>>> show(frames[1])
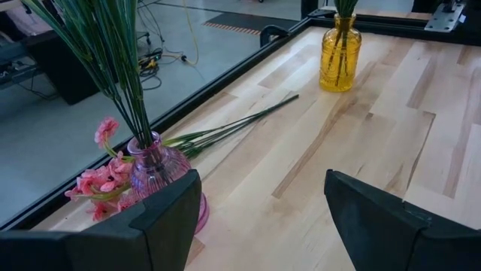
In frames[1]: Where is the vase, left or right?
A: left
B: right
B: right
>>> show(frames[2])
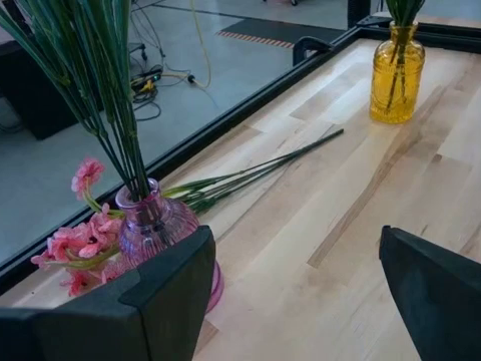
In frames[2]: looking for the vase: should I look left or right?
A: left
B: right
B: right
